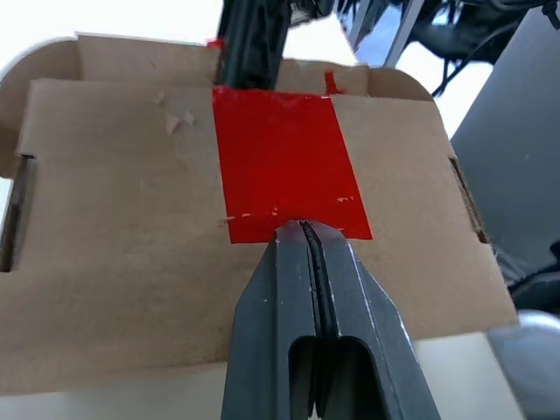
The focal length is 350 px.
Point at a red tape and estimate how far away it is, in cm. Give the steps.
Position in the image: (283, 167)
Endpoints: (221, 173), (349, 156)
Apparent size = sqrt((349 - 221)**2 + (173 - 156)**2) = 129 px
True size ~ 4.7 cm
Distance = focal length * true size / apparent size = 350 * 4.7 / 129 = 12.8 cm
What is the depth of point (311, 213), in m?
0.113
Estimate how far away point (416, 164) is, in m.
0.134
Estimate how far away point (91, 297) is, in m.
0.090
